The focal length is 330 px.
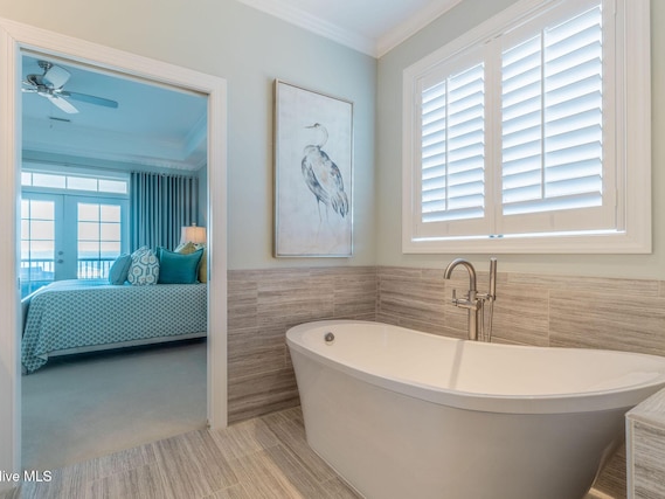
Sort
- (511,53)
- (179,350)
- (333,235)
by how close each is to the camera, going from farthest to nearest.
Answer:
(179,350) → (333,235) → (511,53)

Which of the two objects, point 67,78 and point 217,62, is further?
point 67,78

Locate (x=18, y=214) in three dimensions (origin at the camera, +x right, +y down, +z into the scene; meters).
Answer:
(-1.51, -0.17, 1.53)

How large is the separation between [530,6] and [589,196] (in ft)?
3.42

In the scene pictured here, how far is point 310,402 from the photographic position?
1701 mm

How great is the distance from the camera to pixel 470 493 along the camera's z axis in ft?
3.66

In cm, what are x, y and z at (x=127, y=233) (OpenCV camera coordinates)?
(-350, -28, 556)

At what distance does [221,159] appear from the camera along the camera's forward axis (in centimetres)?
198

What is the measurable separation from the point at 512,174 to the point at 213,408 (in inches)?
85.4

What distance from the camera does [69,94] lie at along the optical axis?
2.94 meters

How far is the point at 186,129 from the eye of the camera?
4759mm

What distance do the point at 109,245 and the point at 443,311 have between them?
222 inches

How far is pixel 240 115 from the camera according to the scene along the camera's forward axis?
2085mm

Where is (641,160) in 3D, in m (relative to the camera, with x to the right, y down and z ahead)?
(1.27, -0.37, 1.43)

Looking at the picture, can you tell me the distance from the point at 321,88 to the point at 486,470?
2378mm

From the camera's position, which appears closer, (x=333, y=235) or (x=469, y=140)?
(x=469, y=140)

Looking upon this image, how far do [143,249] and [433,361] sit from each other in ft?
11.5

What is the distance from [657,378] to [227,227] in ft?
6.57

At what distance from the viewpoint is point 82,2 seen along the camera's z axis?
1.64 metres

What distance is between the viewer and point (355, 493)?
147 cm

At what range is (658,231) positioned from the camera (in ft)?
4.60

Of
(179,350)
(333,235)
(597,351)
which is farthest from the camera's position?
(179,350)

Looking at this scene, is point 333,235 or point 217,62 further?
point 333,235
